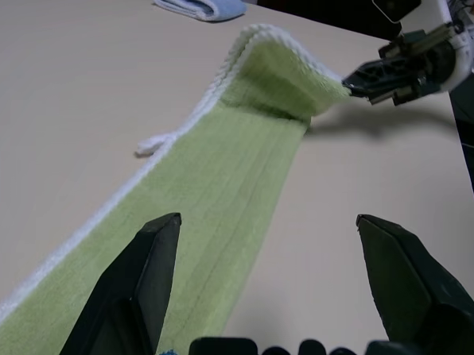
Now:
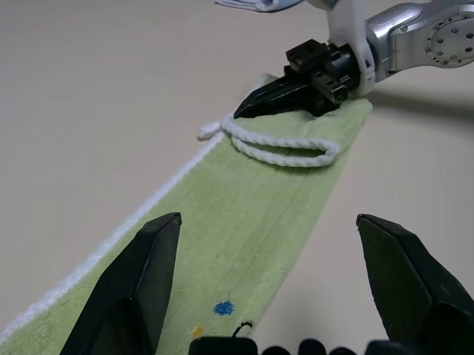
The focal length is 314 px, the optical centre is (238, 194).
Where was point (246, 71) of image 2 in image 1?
[188, 83]
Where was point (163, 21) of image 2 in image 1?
[96, 18]
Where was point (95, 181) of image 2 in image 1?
[12, 203]
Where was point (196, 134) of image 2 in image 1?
[134, 151]
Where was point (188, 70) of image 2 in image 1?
[125, 76]
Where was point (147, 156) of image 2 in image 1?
[77, 174]
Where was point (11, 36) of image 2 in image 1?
out of view
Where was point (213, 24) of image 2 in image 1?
[152, 27]
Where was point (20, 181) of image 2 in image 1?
out of view
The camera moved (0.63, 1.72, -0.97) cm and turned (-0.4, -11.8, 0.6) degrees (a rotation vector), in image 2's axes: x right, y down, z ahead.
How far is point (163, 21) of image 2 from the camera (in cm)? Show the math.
Same point in image 1: (96, 18)
Lens distortion: small
With the camera's turn undone = (96, 18) rotated by (0.4, 11.8, -0.6) degrees = (166, 28)
Parallax in y = 28 - 21 = 7 px, too small to triangulate
Estimated depth: about 56.6 cm
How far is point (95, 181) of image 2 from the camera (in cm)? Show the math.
Same point in image 1: (12, 203)
Lens distortion: small
With the camera's turn undone = (12, 203) rotated by (0.4, 11.8, -0.6) degrees = (99, 202)
Parallax in y = 202 - 181 = 21 px
Pixels from centre = 202 - 194 = 8 px
Depth = (focal length * move down - pixels from centre * move ahead) / parallax = (314 * 1.72 - 8 * (-0.97)) / 21 = (540.08 - (-7.76)) / 21 = 547.84 / 21 = 26.1 cm
